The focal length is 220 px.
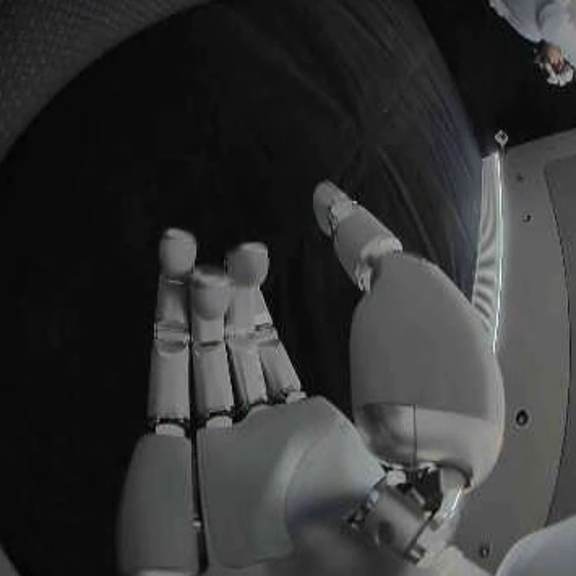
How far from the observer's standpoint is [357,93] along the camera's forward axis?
833 mm

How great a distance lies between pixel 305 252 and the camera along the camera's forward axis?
0.646 meters

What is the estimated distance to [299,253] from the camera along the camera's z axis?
63.4cm

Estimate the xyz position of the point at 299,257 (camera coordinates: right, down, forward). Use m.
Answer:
(0.033, -0.072, 0.634)

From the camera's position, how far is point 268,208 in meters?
0.587

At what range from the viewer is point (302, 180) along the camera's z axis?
65.3 centimetres

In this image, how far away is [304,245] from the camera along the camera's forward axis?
25.33 inches

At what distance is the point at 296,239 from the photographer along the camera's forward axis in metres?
0.631

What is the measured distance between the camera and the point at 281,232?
60.6cm

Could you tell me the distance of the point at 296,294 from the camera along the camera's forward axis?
62.4 cm
